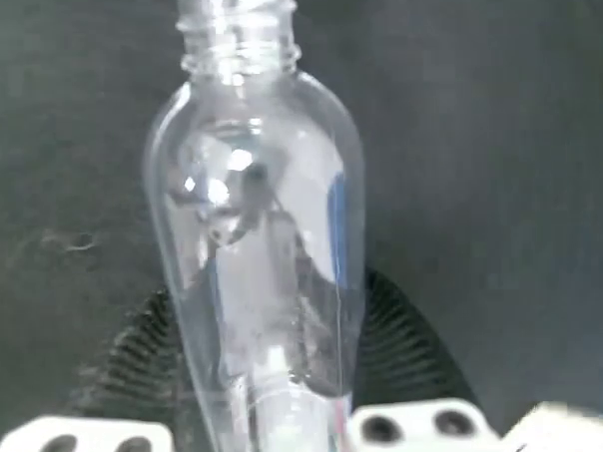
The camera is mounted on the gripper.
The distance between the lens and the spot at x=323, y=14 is 0.096 m.
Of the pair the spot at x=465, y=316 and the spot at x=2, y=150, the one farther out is the spot at x=465, y=316.
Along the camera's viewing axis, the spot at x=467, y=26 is 0.101 m out.
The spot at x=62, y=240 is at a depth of 0.112 m.
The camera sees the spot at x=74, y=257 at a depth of 0.114 m.
